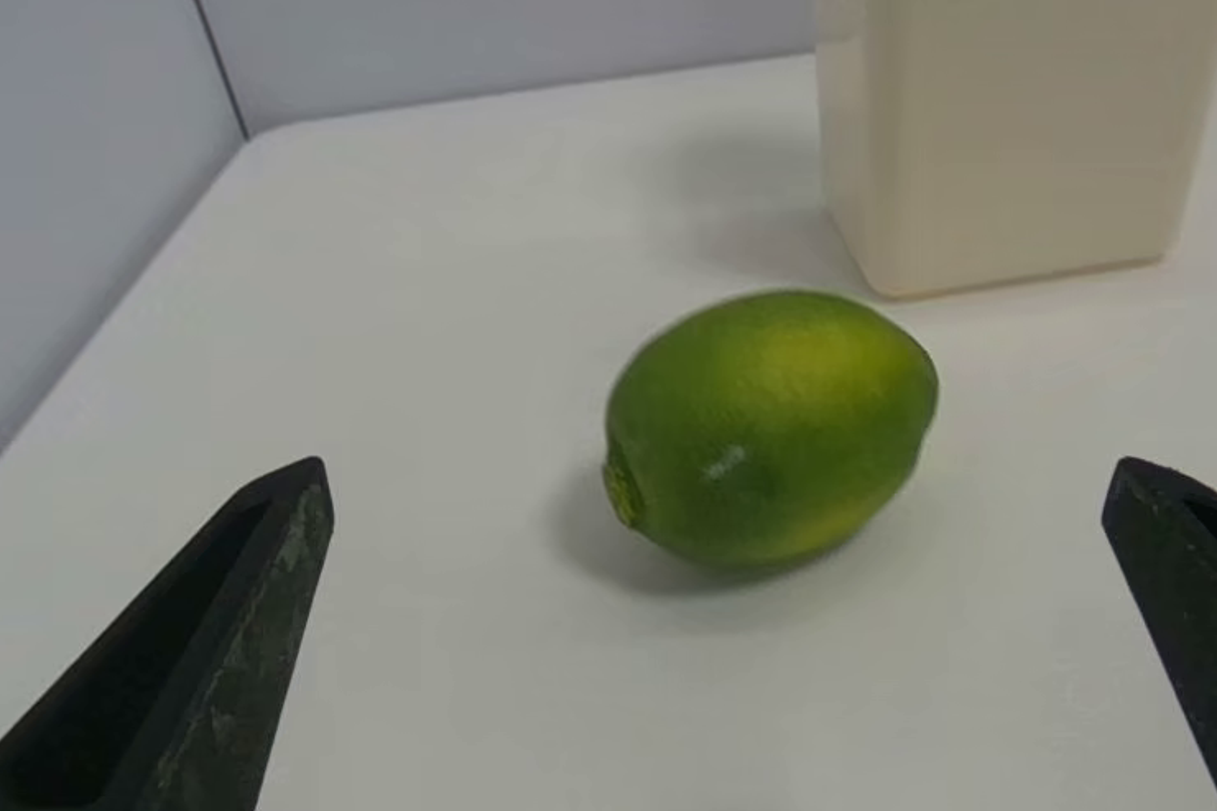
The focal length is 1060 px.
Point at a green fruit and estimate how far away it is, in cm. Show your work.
Location: (773, 402)
Opposite edges: (607, 430), (926, 430)
Apparent span = 926 - 607 = 319 px
Real span: about 8.1 cm
Distance = focal length * real span / apparent span = 1060 * 8.1 / 319 = 26.9 cm
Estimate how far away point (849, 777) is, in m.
0.238
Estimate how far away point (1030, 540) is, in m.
0.283
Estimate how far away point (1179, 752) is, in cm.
23.0
